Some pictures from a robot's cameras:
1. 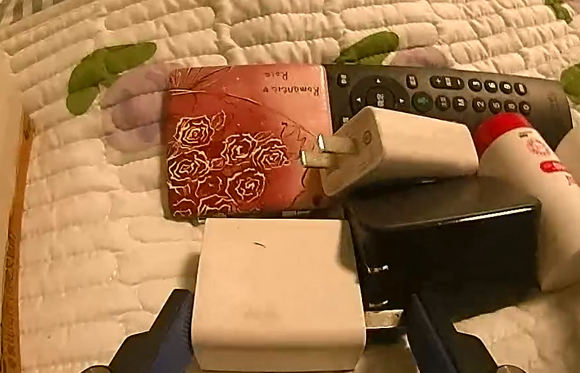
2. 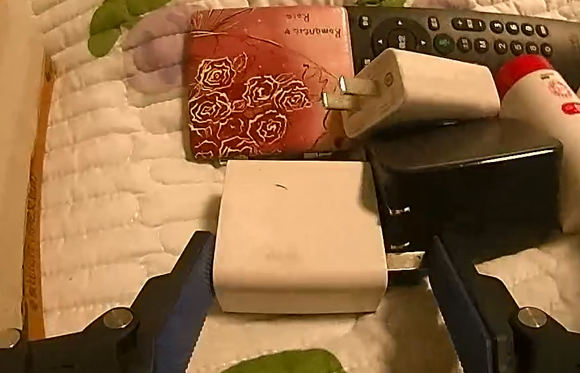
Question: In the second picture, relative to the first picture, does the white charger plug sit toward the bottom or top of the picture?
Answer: Top.

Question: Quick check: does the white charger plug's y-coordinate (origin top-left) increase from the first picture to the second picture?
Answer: No.

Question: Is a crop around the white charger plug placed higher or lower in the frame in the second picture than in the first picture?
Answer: Higher.

